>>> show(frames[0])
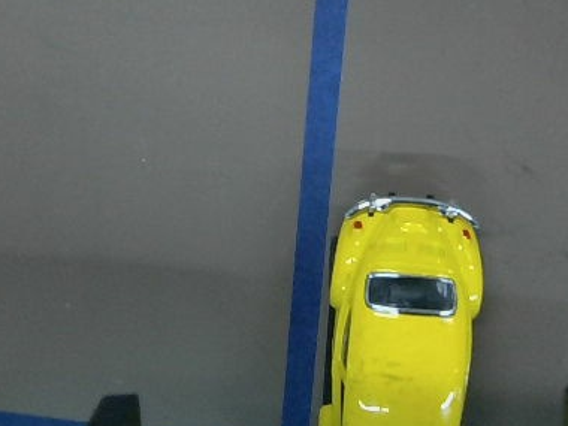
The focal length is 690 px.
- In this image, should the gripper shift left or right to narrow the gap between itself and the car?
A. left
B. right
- B
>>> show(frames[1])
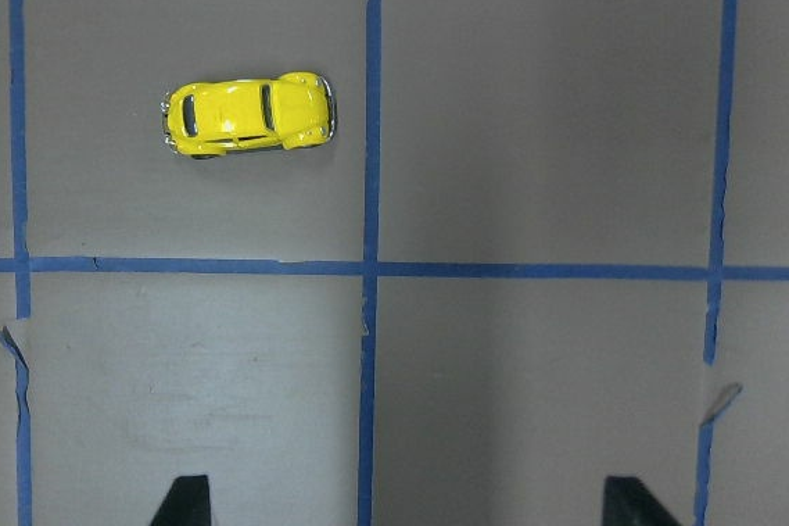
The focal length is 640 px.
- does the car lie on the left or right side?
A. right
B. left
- B
